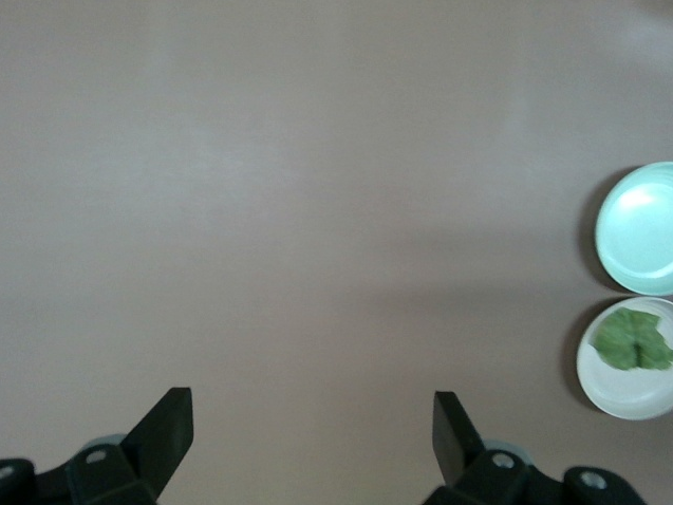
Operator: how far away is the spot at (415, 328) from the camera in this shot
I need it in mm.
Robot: Roughly 636 mm.
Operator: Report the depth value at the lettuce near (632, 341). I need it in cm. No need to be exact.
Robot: The camera is 63 cm from the lettuce near (632, 341).
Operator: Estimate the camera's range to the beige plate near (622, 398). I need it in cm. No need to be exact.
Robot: I'd say 65 cm.
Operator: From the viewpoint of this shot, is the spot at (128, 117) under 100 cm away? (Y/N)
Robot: Y.
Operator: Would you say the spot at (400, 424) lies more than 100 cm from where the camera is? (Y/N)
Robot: N.
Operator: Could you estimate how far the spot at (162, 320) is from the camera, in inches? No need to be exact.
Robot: Close to 25 in.
